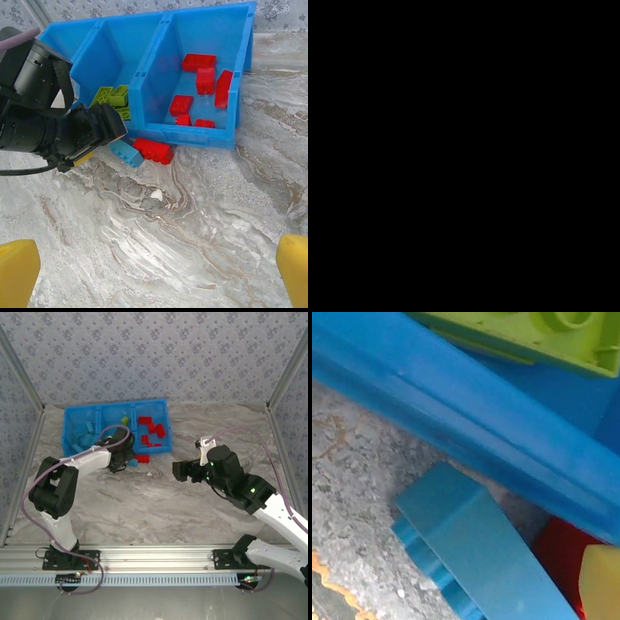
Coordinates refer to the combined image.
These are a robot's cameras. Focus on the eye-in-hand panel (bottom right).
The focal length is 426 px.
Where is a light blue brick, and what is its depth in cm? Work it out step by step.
Position in the image: (489, 569)
Edge pixels: (457, 612), (531, 552)
Apparent size = sqrt((531 - 457)^2 + (612 - 552)^2) = 95 px
Physical size: about 2.4 cm
Depth = focal length * physical size / apparent size = 426 * 2.4 / 95 = 10.8 cm
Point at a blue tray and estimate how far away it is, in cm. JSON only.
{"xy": [396, 374], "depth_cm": 6.7}
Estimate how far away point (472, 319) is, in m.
0.103
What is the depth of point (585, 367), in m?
0.109
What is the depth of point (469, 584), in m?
0.101
